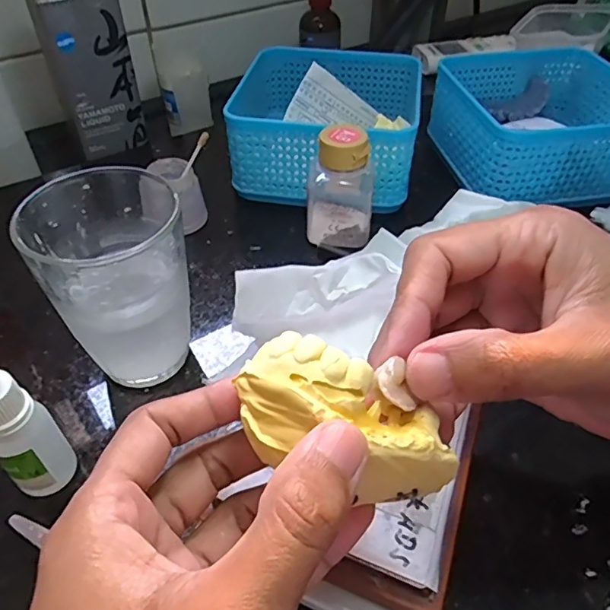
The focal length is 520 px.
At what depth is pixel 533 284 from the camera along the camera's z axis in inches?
6.96

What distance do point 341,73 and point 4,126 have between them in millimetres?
266

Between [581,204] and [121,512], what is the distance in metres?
0.365

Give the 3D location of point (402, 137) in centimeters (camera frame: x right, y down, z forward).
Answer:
(6.3, -10.7, 33.2)

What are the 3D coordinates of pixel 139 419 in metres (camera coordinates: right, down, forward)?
(-0.054, 0.037, 0.170)

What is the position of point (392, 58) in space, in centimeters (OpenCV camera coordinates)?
(7.0, -19.7, 41.6)

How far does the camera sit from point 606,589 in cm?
20.1

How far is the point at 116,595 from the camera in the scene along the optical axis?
0.121 metres

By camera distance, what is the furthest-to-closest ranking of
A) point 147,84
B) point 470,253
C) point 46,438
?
point 147,84
point 46,438
point 470,253

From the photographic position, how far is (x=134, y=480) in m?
0.155

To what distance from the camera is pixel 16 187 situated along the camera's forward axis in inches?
16.44

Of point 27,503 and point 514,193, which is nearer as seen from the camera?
point 27,503

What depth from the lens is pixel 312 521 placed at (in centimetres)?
11.6

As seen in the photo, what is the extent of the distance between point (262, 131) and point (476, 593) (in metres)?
0.284

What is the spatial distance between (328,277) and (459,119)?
0.711ft

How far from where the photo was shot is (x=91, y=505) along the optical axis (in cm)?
14.1

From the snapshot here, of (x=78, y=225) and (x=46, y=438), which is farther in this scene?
(x=78, y=225)

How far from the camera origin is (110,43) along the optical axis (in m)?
0.383

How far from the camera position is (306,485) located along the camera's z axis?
0.122 meters

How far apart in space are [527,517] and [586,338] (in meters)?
0.111

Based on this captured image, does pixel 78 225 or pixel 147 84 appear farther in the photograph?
pixel 147 84

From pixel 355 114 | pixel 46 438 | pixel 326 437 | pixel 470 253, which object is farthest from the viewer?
pixel 355 114
